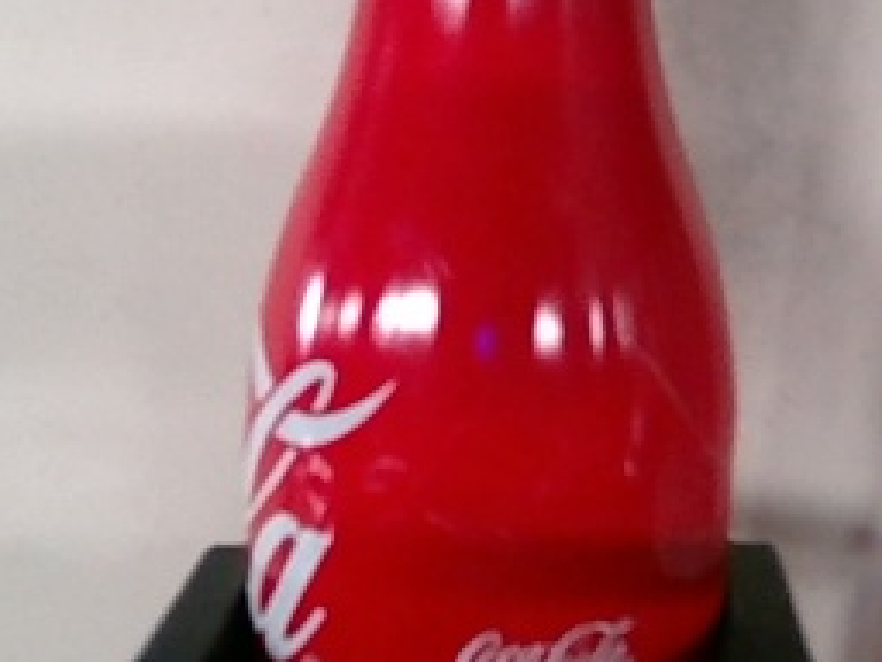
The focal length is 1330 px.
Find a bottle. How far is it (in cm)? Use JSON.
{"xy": [490, 377], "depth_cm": 11.6}
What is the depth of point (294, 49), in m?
0.186
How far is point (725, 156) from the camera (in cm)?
17.8
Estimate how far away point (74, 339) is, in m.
0.192
